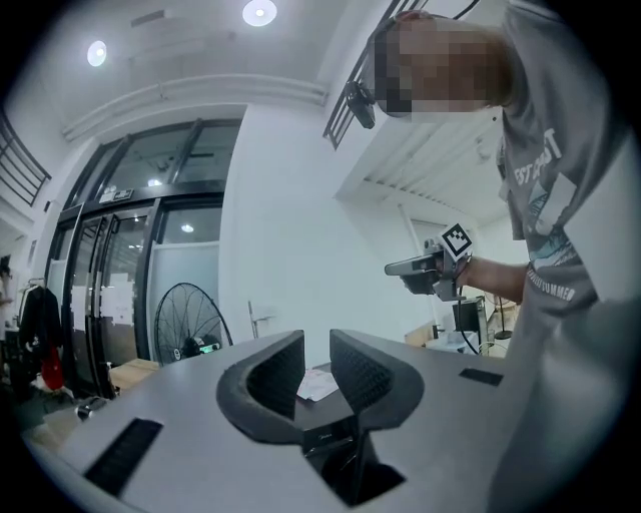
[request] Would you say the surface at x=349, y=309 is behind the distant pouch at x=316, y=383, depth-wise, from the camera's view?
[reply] Yes
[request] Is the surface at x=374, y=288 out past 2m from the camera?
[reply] No
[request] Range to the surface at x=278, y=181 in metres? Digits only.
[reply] 1.46
